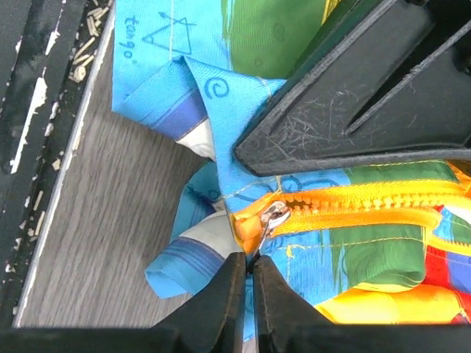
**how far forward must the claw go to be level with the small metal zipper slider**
0.8 cm

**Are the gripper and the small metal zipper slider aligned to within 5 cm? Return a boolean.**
true

